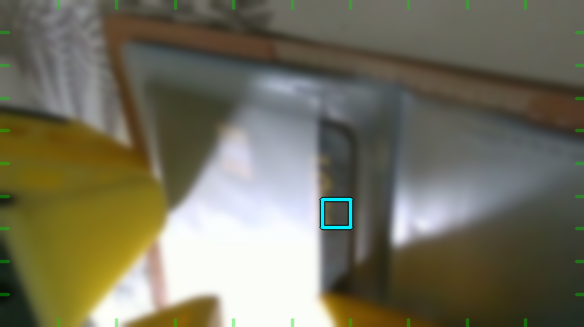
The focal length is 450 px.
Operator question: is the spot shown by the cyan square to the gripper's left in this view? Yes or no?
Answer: No
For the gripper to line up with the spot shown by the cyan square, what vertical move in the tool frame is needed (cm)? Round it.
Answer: Up 2 centimeters
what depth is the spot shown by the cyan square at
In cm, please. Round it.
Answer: 9 centimeters
